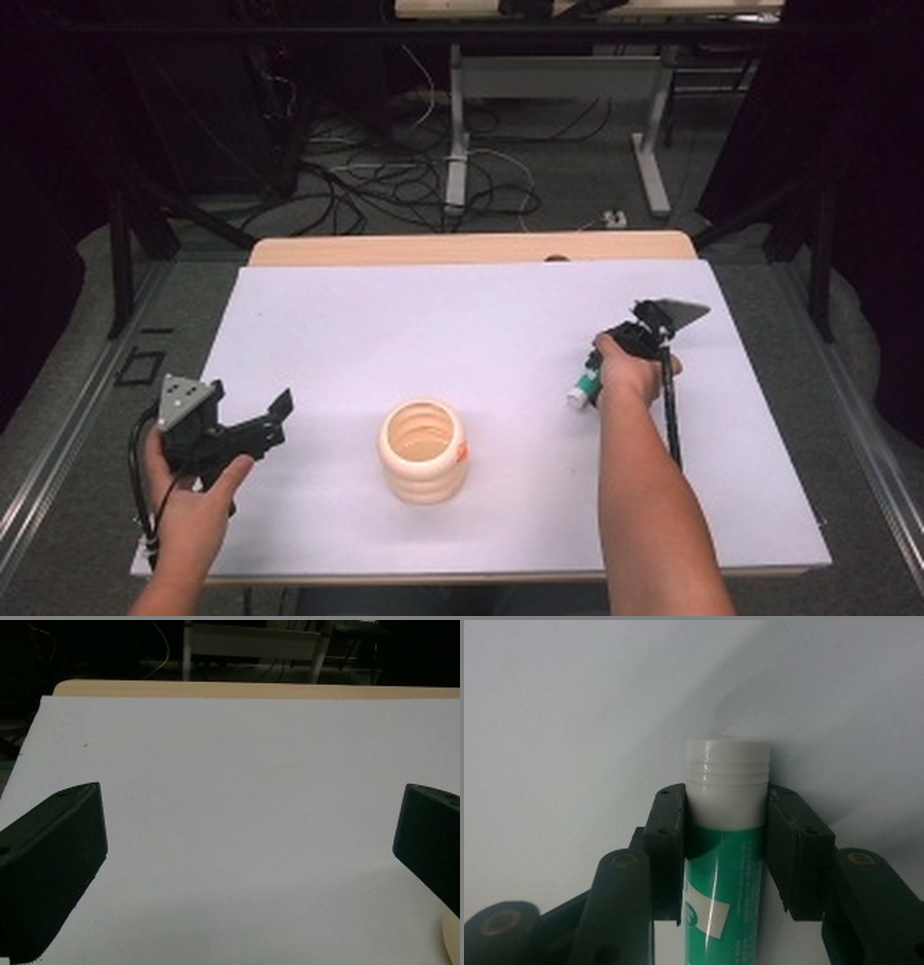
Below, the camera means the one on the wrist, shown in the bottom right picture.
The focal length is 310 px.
Question: How far does the camera sit from pixel column 612, row 868 (centimetres)?
Answer: 6.8 cm

Question: Seen from the camera, which is farther off, pixel column 480, row 748 or the tube near column 726, row 836?
Answer: Pixel column 480, row 748

Question: For this image, determine the depth of pixel column 616, row 653. Give it in centimetres.
Answer: 12.0 cm

Question: What is the distance between the camera and pixel column 765, row 809 (centimetres)?
Answer: 9.3 cm

Question: What's the 3D distance pixel column 602, row 824 to the tube near column 726, row 836 (centimetres)?
Answer: 6.9 cm

Question: Need the closer of pixel column 723, row 921 and pixel column 602, row 824 to the camera.
Answer: Pixel column 723, row 921

Question: How far is pixel column 902, row 729 from where the picture was taken (centimetres)?
Answer: 9.9 cm

